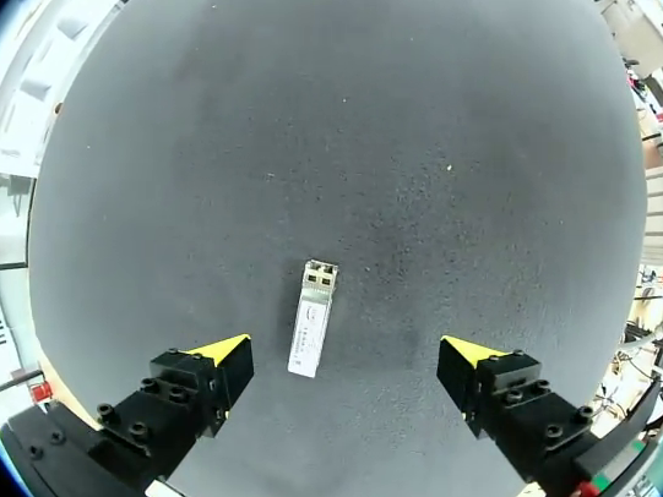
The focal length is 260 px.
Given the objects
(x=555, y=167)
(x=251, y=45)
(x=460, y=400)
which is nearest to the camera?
(x=460, y=400)

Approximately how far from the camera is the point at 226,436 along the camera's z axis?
13.2 cm

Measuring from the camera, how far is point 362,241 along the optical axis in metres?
0.12

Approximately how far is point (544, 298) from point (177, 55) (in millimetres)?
303

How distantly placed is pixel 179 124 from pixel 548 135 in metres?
0.23

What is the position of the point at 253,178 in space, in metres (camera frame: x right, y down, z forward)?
(-0.040, -0.036, 0.125)

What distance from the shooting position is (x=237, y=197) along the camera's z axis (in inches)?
4.96

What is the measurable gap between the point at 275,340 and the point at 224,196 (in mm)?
80

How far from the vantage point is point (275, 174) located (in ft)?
0.41

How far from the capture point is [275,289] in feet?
0.41

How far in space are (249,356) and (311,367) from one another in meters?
0.03

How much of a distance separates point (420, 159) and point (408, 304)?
70 millimetres

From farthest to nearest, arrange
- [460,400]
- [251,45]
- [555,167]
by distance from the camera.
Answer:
[251,45], [555,167], [460,400]

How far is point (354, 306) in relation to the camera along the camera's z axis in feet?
0.40

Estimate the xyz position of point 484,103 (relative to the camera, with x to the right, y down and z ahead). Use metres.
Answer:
(0.085, -0.082, 0.109)

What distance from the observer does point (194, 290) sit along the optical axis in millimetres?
130

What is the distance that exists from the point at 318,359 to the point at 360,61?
0.16 m

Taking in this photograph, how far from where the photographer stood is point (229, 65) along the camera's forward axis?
126mm

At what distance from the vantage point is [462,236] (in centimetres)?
11.3

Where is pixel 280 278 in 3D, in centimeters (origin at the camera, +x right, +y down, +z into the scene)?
(-2.5, 1.5, 12.4)

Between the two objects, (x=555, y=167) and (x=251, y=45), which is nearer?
(x=555, y=167)

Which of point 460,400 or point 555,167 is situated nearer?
point 460,400
